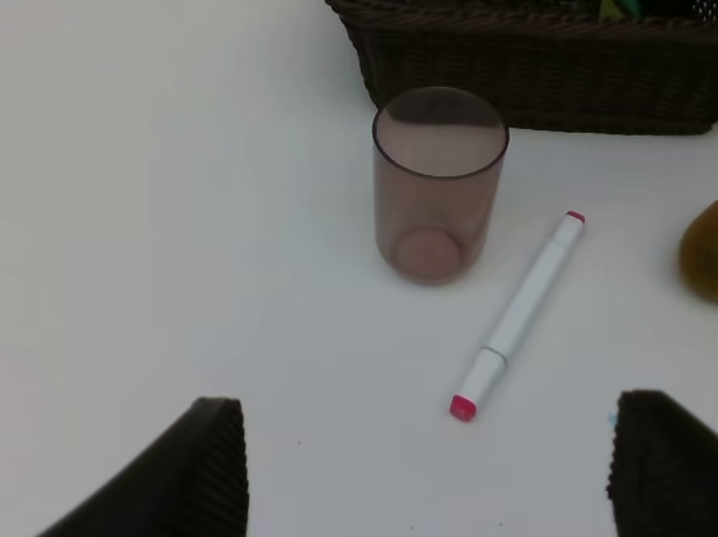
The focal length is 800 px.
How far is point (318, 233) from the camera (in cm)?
50.2
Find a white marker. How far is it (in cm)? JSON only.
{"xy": [496, 353], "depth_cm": 43.7}
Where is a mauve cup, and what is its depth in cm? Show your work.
Pixel: (440, 138)
Endpoints: (374, 185), (497, 185)
Size in pixels = 497 − 374 = 123 px
Physical size ≈ 6.5 cm
Distance from the camera = focal length × physical size / size in pixels = 800 × 6.5 / 123 = 42.3 cm
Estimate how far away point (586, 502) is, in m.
0.400
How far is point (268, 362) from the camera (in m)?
0.441
